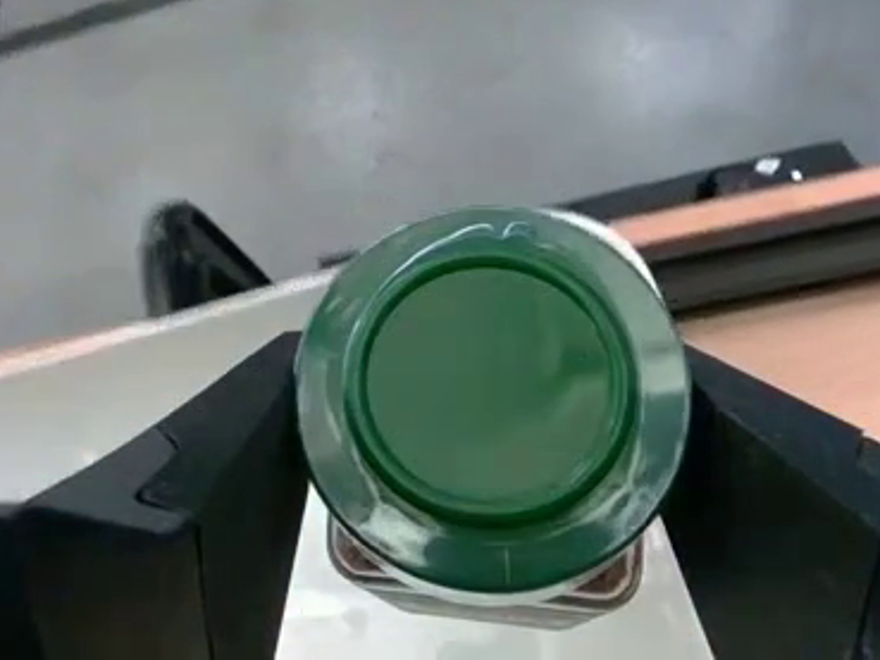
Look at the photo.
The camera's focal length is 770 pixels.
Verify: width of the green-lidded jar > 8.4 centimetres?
No
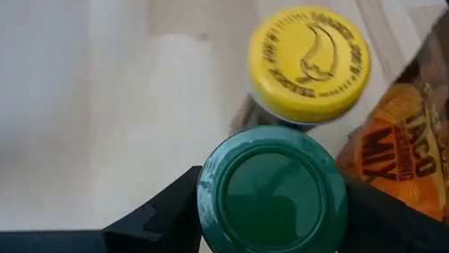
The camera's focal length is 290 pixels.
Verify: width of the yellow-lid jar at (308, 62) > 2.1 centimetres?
Yes
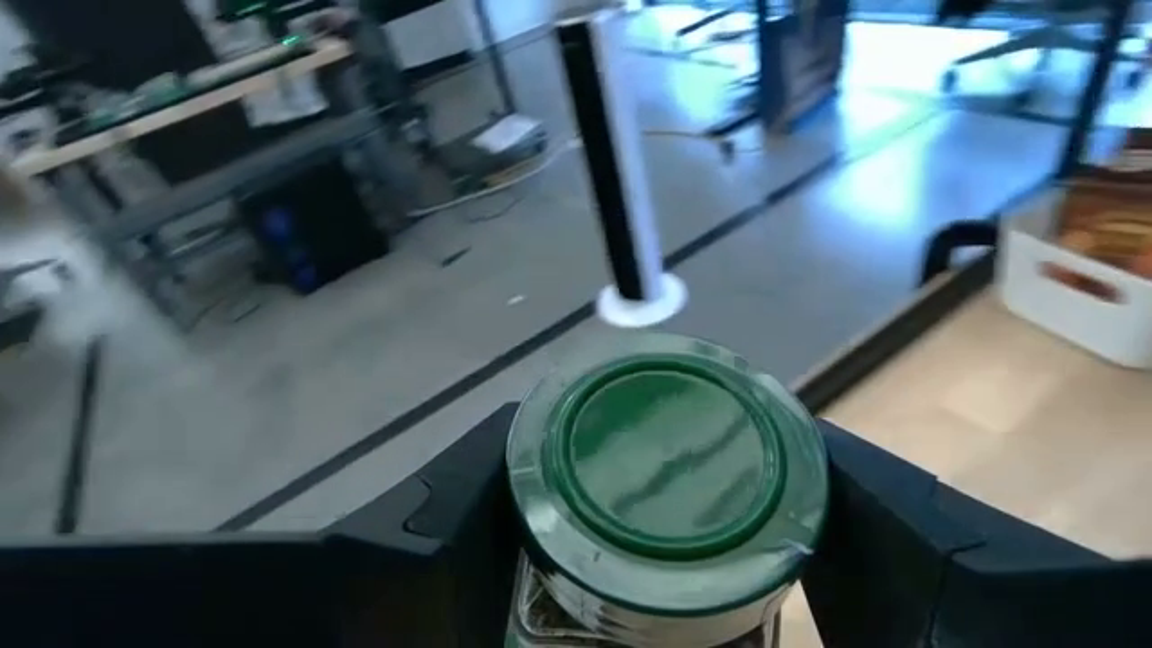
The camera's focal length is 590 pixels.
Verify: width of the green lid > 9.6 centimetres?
No
